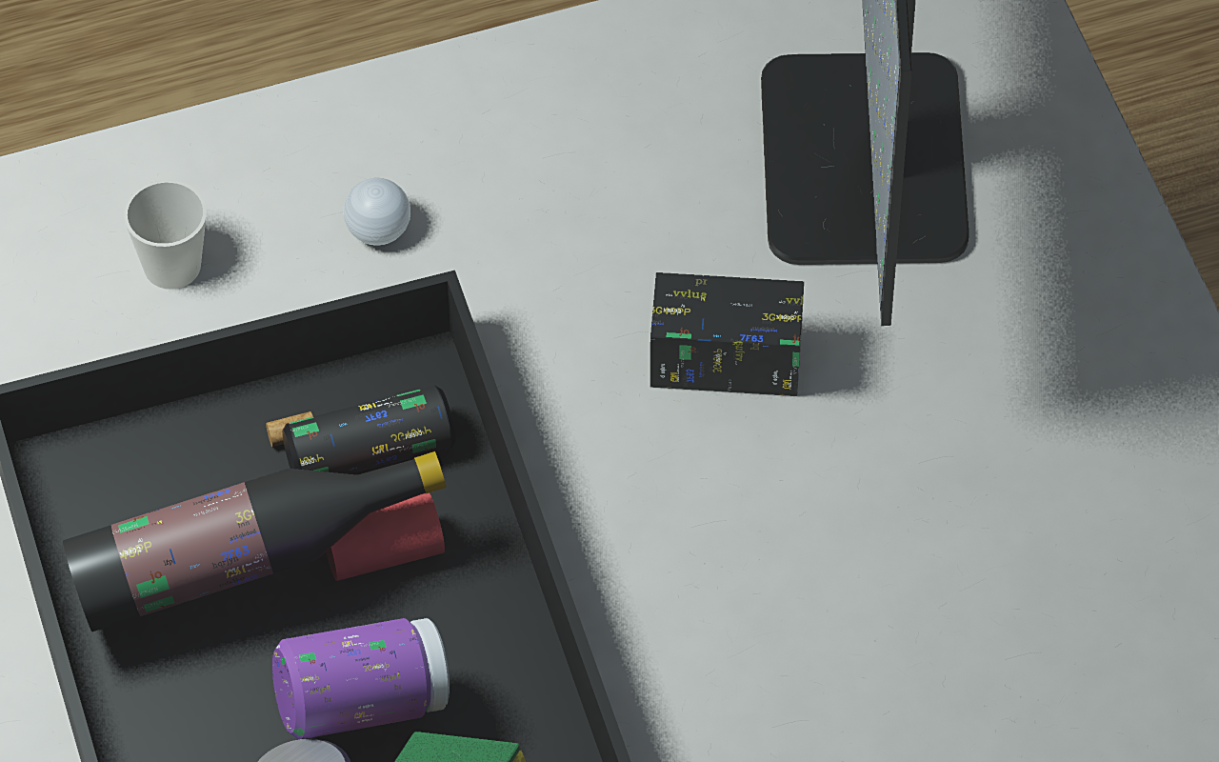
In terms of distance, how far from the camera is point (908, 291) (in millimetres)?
3990

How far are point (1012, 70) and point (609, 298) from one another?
424 mm

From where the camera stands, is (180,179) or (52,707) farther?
(180,179)

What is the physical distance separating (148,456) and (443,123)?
417 millimetres

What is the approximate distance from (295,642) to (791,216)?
0.63 metres

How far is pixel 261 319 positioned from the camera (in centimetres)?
388.5

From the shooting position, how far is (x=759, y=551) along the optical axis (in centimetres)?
384.6

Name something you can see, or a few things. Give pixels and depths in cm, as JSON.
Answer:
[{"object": "box", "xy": [726, 333], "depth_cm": 387.7}, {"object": "cup", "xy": [168, 231], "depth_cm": 400.5}]

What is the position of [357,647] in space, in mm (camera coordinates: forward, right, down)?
(3671, -194, 205)

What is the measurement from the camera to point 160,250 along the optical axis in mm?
3932

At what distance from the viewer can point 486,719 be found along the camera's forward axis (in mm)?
3756

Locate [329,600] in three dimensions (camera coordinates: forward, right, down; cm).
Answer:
(381.8, -22.4, 17.6)

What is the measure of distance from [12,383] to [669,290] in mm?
540

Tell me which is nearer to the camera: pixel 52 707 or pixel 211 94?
pixel 52 707

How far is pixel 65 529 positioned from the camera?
3.86m

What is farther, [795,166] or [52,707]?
[795,166]

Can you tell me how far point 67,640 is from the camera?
379.7 cm

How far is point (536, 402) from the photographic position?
3.93 m
